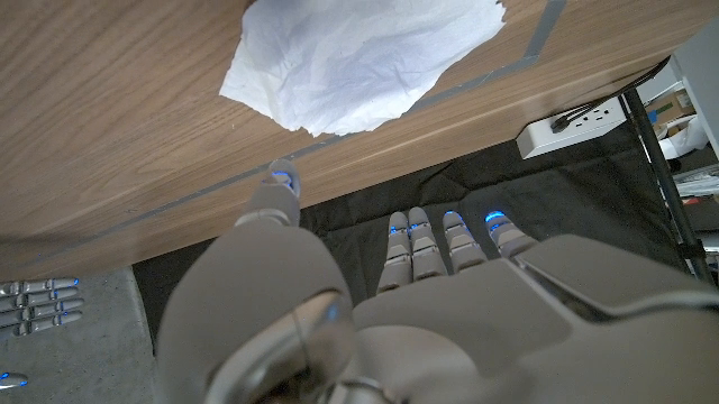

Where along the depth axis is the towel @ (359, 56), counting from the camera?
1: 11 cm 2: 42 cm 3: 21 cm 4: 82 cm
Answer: 3
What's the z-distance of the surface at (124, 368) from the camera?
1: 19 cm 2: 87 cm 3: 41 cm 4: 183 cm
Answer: 2
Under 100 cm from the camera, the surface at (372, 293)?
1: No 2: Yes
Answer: 2
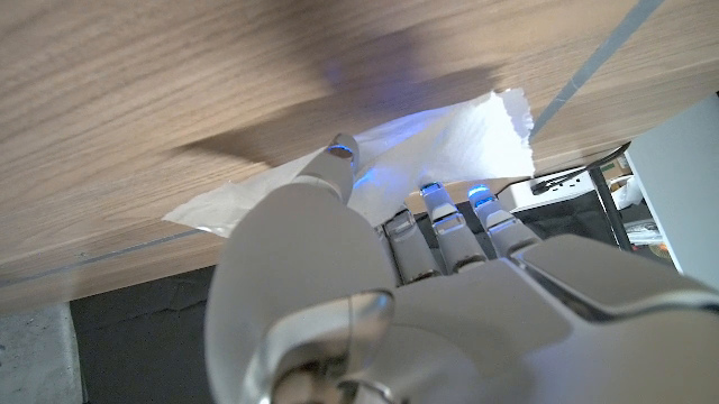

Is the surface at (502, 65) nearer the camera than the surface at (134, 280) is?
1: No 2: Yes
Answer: 2
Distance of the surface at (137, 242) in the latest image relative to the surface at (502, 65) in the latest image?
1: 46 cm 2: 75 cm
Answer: 1
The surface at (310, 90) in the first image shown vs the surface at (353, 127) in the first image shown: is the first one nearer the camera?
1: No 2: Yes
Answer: 2
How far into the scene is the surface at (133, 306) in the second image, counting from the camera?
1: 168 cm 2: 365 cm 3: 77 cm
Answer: 3
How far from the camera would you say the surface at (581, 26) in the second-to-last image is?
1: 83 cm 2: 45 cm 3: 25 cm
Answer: 3
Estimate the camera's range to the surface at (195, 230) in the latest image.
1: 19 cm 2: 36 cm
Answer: 2
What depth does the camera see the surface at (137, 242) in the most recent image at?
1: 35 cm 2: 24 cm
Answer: 1
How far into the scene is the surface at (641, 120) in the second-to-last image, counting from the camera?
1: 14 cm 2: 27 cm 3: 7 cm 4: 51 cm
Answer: 4
